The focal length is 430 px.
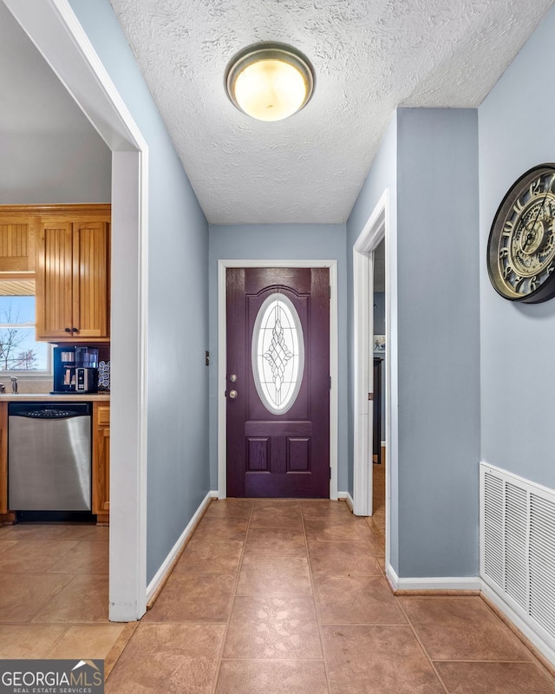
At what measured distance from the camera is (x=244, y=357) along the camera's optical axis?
386 centimetres

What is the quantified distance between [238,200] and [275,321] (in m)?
1.08

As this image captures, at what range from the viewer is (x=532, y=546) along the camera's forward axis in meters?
1.74

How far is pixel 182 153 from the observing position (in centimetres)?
267

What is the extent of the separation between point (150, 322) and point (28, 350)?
2296 millimetres

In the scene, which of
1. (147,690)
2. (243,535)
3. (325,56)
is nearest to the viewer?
(147,690)

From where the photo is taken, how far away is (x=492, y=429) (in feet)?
6.75

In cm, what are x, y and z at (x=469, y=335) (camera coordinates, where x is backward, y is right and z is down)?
(-218, 98, -6)

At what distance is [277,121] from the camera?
2.31m

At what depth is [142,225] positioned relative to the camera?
1954 mm

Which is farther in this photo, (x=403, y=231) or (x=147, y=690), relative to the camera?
(x=403, y=231)

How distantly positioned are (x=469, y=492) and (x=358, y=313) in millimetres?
1612

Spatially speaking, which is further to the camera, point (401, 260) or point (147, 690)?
point (401, 260)

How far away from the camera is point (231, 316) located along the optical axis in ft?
12.7

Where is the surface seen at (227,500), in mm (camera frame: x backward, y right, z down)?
(-3723, -433, 1336)

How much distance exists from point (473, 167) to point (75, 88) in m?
1.86

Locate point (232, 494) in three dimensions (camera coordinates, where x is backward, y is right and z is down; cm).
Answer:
(-380, -40, 131)

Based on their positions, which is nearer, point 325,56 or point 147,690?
point 147,690

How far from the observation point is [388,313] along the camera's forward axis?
7.66ft

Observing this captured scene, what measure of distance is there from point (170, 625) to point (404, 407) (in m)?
1.46

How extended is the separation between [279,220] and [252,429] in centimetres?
188

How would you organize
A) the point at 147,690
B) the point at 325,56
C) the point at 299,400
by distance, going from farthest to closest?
the point at 299,400
the point at 325,56
the point at 147,690

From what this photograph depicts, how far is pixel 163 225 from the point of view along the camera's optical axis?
7.68ft
